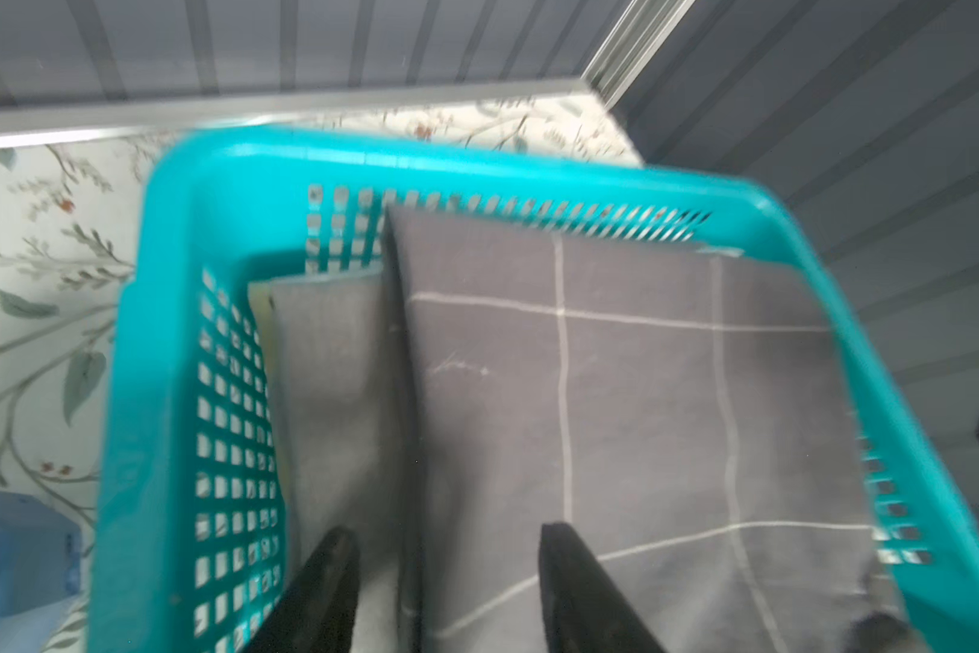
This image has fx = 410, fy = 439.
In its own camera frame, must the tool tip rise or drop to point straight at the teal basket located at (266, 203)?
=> Go up to aim at the teal basket located at (266, 203).
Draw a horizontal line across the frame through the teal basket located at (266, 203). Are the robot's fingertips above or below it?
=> In the frame, the robot's fingertips are below the teal basket located at (266, 203).
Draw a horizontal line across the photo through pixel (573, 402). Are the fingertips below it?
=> Yes.
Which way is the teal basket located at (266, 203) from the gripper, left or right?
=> Looks like left.
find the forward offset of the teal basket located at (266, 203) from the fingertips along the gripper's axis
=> Looks like 10.4 cm.
